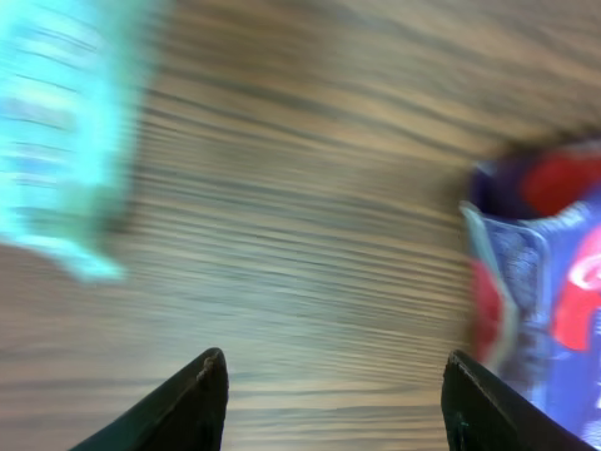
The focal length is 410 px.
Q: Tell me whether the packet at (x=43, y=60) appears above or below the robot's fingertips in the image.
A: The packet at (x=43, y=60) appears above the robot's fingertips in the image.
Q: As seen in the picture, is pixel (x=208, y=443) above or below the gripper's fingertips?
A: In the picture, pixel (x=208, y=443) is below the gripper's fingertips.
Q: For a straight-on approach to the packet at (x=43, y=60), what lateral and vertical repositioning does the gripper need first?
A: 8.8 centimeters to the left and 6.5 centimeters up, then it's aligned.
